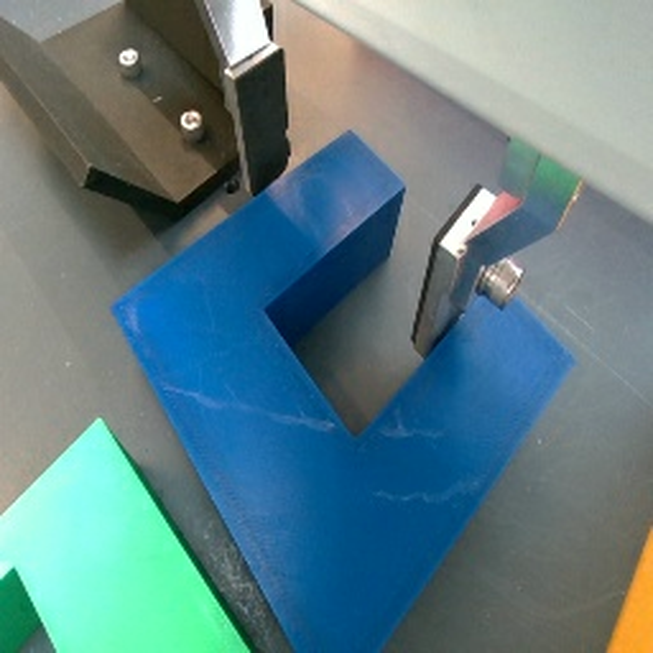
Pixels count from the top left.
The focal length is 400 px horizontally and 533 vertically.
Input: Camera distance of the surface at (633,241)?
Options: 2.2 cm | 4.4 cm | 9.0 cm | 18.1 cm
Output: 18.1 cm
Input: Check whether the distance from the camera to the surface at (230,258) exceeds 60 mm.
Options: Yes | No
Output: Yes
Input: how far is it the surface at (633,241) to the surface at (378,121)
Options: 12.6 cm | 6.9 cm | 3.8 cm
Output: 12.6 cm
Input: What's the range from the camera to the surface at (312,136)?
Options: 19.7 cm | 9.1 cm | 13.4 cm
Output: 19.7 cm
